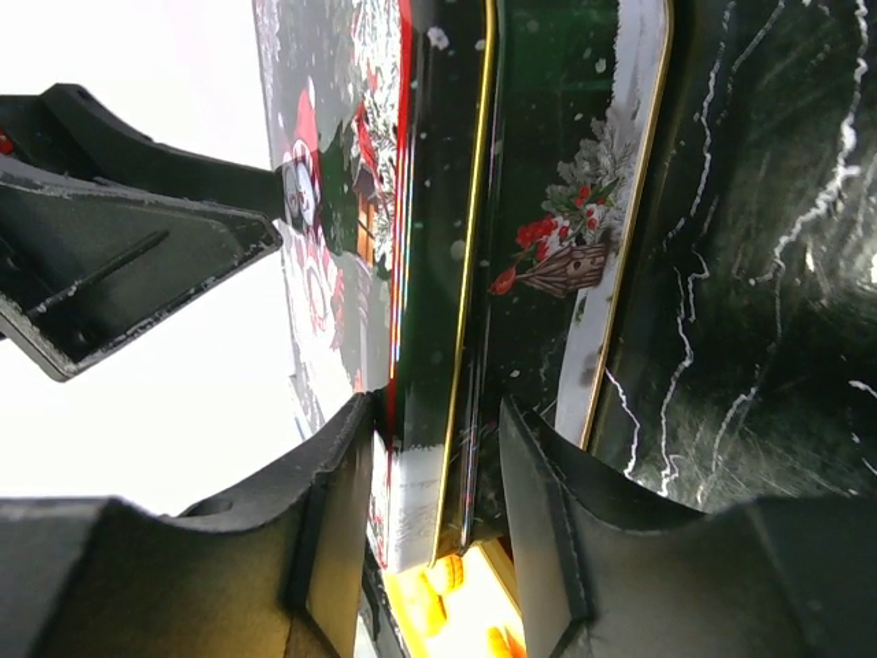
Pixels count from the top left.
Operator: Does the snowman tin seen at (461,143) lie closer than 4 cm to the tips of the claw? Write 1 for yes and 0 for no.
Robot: 0
